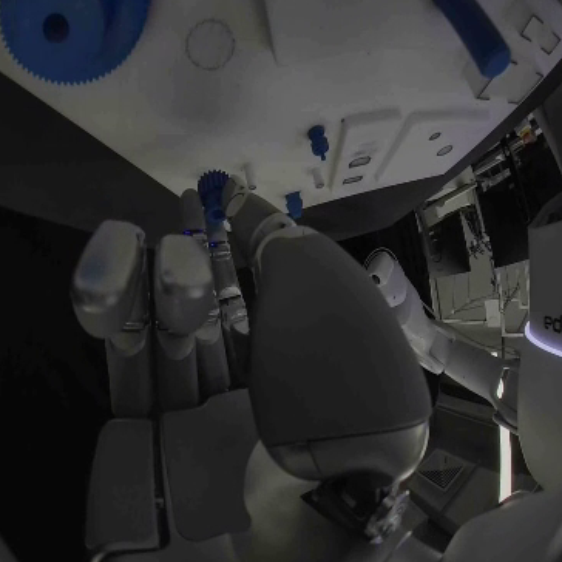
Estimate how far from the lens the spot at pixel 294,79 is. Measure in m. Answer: The camera is 0.099 meters from the spot at pixel 294,79.
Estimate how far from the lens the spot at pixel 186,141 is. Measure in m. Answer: The camera is 0.121 meters from the spot at pixel 186,141.
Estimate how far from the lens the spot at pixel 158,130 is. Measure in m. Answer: The camera is 0.103 meters from the spot at pixel 158,130.
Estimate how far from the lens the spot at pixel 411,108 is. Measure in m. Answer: The camera is 0.133 meters from the spot at pixel 411,108.
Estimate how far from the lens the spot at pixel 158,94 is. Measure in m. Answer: The camera is 0.081 meters from the spot at pixel 158,94.
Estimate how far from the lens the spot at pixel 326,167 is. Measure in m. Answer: The camera is 0.205 meters from the spot at pixel 326,167.
